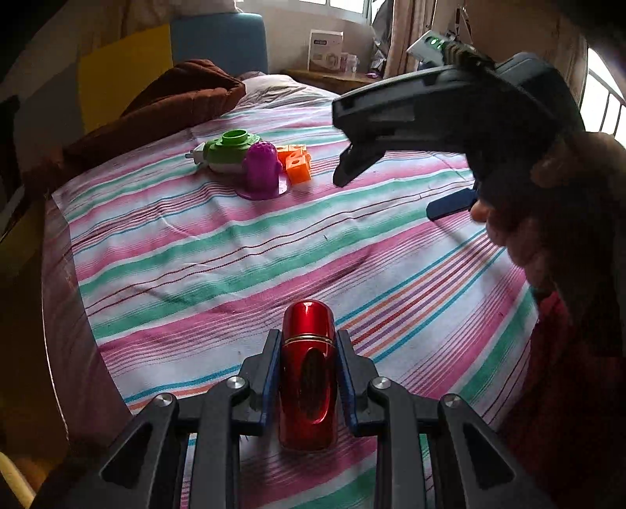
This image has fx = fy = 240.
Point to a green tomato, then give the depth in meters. This image doesn't seem to have a green tomato in it.
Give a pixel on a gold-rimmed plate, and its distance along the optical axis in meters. There isn't a gold-rimmed plate in this view.
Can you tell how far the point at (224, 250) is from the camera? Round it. 0.17 m.
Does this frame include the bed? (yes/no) Yes
